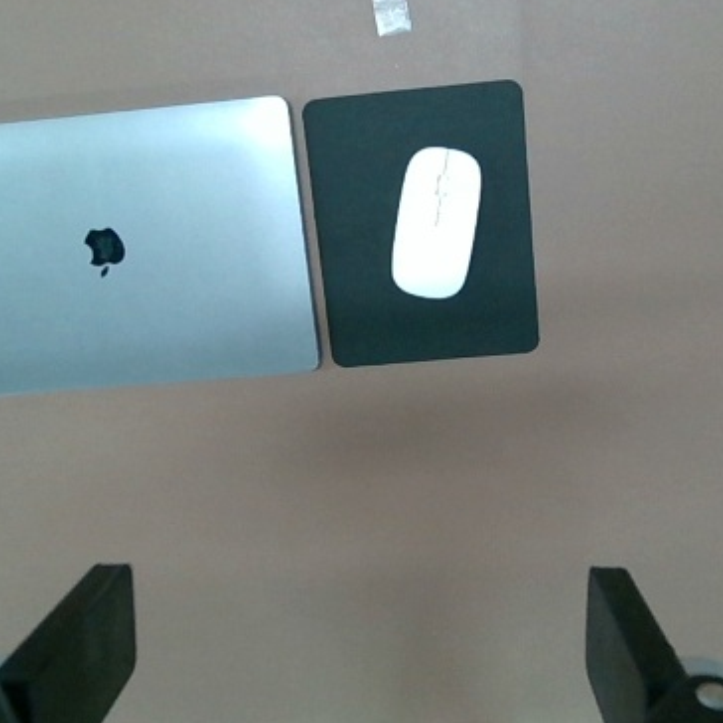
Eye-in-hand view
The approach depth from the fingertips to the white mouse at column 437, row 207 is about 16.8 inches.
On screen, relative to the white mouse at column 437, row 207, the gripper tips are lower.
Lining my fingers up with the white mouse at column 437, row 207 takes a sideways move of 1.2 inches to the right.
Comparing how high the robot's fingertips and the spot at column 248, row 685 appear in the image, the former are higher.
